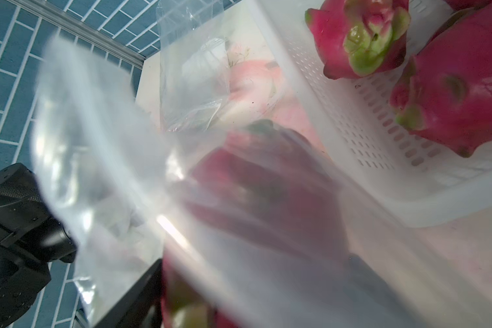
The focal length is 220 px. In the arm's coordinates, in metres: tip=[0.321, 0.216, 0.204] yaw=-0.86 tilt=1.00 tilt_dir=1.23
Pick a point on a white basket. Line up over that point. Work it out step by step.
White basket: pixel (474, 181)
Where the gripper would land: (363, 243)
Error right in the picture ≈ 0.088 m
Error up in the picture ≈ 0.038 m
Picture right, in the arm's axes = (cos(yaw), sin(yaw)) = (cos(-0.86), sin(-0.86)) = (0.652, -0.758)
Picture up, in the arm's axes = (-sin(yaw), cos(yaw)) = (0.758, 0.652)
Move = error right * picture right + error up * picture up = 0.088 * (0.652, -0.758) + 0.038 * (0.758, 0.652) = (0.086, -0.042) m
Goal = tip + move = (0.321, 0.216) + (0.086, -0.042) = (0.407, 0.174) m
Distance to move = sqrt(0.086^2 + (-0.042)^2) = 0.096 m
Lined up before the move (within 0.02 m)? 0.096 >= 0.02, so no
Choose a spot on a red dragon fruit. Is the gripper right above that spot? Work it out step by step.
Red dragon fruit: pixel (478, 89)
Where the gripper would land: (363, 243)
Error right in the picture ≈ 0.104 m
Error up in the picture ≈ 0.094 m
Picture right, in the arm's axes = (cos(yaw), sin(yaw)) = (cos(-0.86), sin(-0.86)) = (0.652, -0.758)
Picture up, in the arm's axes = (-sin(yaw), cos(yaw)) = (0.758, 0.652)
Move = error right * picture right + error up * picture up = 0.104 * (0.652, -0.758) + 0.094 * (0.758, 0.652) = (0.139, -0.018) m
Goal = tip + move = (0.321, 0.216) + (0.139, -0.018) = (0.460, 0.198) m
Distance to move = sqrt(0.139^2 + (-0.018)^2) = 0.140 m
Lined up (within 0.02 m)? 0.140 >= 0.02, so no
